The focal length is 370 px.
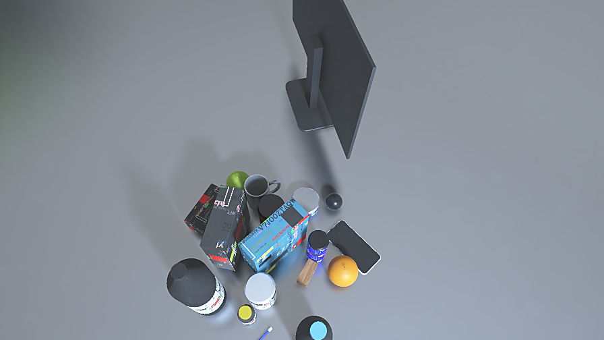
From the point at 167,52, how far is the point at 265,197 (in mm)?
745

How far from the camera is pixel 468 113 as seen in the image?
1.278 meters

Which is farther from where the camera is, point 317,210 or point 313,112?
point 313,112

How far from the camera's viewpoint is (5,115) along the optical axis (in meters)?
1.210

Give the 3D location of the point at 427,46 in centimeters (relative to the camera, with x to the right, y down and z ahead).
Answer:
(48.1, -47.6, 142.3)

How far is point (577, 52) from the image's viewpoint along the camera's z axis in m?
1.434

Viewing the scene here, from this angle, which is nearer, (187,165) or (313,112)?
(187,165)

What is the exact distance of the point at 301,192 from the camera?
1.078 metres

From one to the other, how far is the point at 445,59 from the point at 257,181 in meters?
0.875

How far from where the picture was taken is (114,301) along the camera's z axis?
955mm

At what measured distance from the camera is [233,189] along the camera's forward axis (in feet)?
2.942

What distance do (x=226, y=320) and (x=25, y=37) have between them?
4.217ft

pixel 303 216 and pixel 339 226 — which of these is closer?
pixel 303 216

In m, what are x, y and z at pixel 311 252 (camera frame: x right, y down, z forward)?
(0.023, 0.210, 0.941)

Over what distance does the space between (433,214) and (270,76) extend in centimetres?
72.4

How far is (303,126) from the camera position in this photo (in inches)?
47.93

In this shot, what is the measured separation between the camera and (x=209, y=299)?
812 mm
